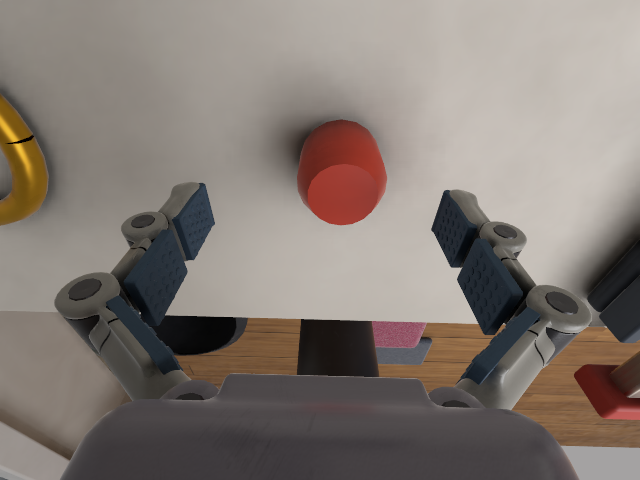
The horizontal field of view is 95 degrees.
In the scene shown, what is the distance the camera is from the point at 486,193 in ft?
0.613

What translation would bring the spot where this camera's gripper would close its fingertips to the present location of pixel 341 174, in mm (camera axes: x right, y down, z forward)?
(8, -14, -5)

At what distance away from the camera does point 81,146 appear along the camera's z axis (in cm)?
17.2

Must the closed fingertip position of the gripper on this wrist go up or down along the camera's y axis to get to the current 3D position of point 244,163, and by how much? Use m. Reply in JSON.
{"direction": "up", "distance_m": 0.030}

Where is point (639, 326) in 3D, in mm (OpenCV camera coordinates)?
(220, 60, 203)

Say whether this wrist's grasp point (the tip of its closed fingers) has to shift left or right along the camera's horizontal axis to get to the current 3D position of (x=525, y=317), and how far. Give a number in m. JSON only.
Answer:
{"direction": "right", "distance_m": 0.053}

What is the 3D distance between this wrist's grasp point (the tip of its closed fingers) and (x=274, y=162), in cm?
5.6

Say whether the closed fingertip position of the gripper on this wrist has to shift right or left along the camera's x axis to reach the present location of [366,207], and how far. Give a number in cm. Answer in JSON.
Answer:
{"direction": "right", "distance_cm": 2.1}

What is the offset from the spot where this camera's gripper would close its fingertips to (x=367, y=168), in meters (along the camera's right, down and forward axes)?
(0.020, -0.016, -0.005)

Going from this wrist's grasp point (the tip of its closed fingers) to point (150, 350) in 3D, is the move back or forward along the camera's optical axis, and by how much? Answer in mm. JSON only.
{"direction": "back", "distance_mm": 69}

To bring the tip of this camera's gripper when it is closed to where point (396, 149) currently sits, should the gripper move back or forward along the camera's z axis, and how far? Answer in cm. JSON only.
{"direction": "forward", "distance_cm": 3.0}

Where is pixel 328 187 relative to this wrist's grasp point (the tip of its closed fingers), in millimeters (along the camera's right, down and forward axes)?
(2, -9, -1)

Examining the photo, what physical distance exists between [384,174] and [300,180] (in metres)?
0.041

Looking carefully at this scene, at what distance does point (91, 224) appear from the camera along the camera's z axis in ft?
0.682

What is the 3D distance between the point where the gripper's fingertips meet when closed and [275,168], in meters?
0.056

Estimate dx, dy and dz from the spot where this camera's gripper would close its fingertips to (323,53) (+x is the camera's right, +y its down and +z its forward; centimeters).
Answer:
(0.0, -7.3, 0.1)

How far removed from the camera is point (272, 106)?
15.6cm

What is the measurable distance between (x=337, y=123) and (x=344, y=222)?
0.172 ft

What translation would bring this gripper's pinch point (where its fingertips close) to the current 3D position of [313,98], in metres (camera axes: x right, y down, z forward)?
(-0.005, -0.057, 0.014)

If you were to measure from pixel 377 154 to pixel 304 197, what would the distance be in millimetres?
41
